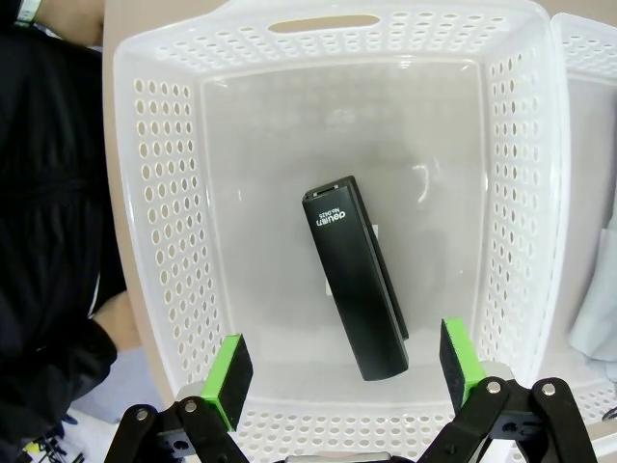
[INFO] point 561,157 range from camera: 13 cm
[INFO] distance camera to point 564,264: 21 cm
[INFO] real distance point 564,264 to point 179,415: 25 cm
